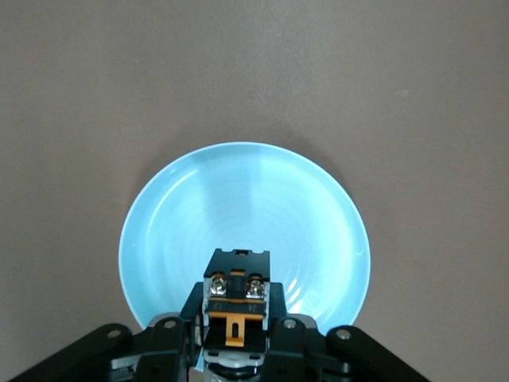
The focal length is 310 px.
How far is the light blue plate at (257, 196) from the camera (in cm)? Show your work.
True size ≈ 17.8 cm
Edges: (122, 232), (368, 240)
Size in the image = √((368 - 122)² + (240 - 232)²) = 246 px
Distance from the camera = focal length · true size / size in the image = 310 · 17.8 / 246 = 22.4 cm
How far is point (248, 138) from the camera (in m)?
0.231
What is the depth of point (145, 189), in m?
0.218
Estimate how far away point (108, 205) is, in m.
0.240
